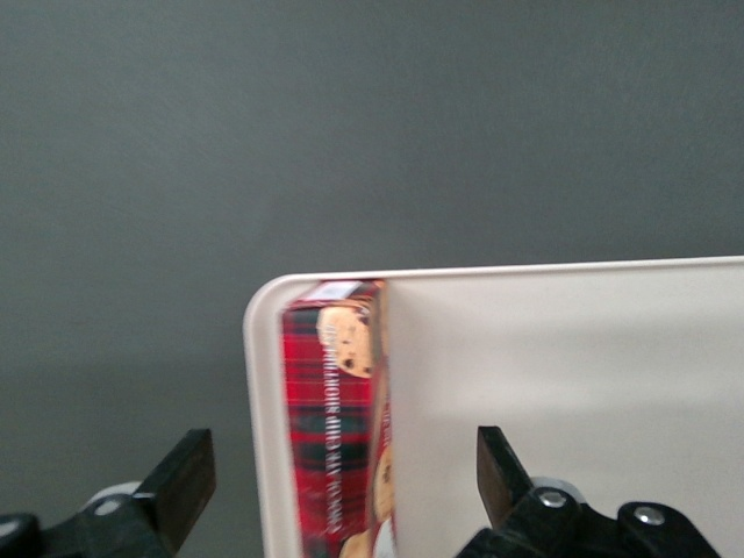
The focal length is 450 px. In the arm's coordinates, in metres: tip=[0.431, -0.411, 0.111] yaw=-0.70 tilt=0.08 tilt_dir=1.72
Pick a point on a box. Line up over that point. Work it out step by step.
Box: at (337, 419)
Going straight down, the gripper lands at: (348, 409)
Offset right in the picture ≈ -0.004 m
Offset up in the picture ≈ -0.003 m
Picture right, in the arm's axes = (cos(yaw), sin(yaw)) = (cos(-0.70), sin(-0.70)) = (0.765, -0.644)
Picture up, in the arm's axes = (-sin(yaw), cos(yaw)) = (0.644, 0.765)
Move = offset right × picture right + offset up × picture up = -0.004 × (0.765, -0.644) + (-0.003) × (0.644, 0.765) = (-0.005, 0.000) m
Target = tip + move = (0.431, -0.411) + (-0.005, 0.000) = (0.426, -0.411) m
Distance to move = √((-0.005)² + 0.000²) = 0.005 m
Lined up already (within 0.02 m)? 0.005 < 0.02, so yes
